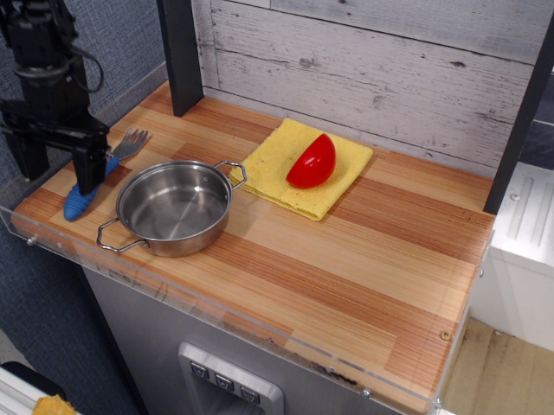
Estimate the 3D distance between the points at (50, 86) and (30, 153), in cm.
8.4
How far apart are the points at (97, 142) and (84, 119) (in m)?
0.021
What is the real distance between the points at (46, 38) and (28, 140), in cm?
10.4
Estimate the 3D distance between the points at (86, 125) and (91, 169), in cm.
3.6
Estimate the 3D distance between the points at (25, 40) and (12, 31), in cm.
1.0
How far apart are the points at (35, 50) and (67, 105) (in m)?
0.052
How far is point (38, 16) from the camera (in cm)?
38.5
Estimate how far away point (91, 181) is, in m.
0.442
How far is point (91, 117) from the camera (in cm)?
43.3
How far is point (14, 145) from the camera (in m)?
0.442
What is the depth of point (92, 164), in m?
0.433
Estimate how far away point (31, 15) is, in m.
0.387
